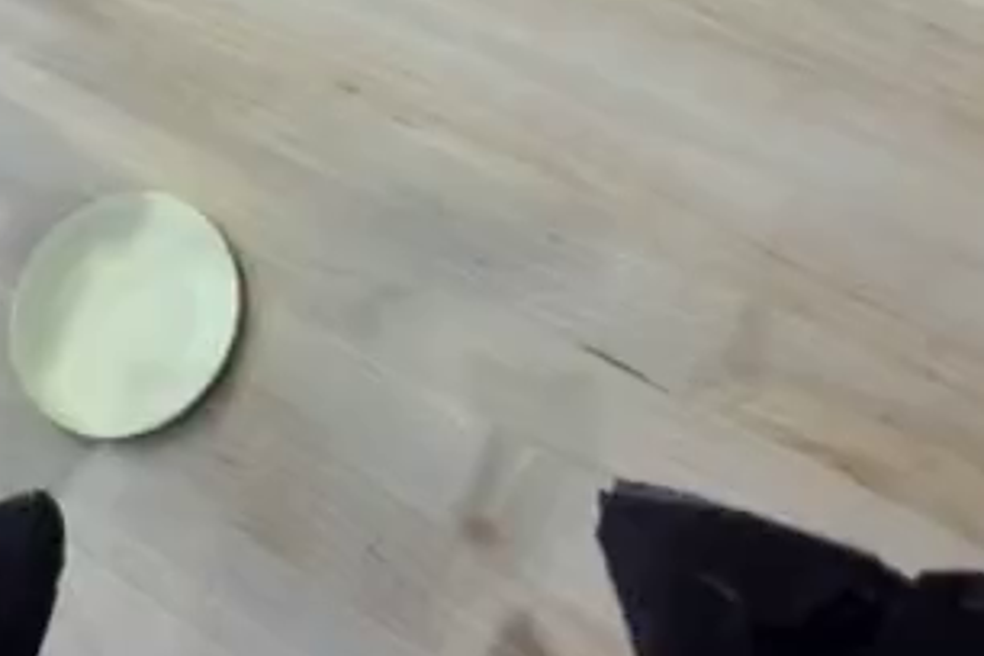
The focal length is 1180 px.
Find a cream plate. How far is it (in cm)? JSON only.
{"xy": [127, 316], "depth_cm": 53.2}
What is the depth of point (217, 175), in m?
0.54
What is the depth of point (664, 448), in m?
0.45
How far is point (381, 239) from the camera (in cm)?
50.5
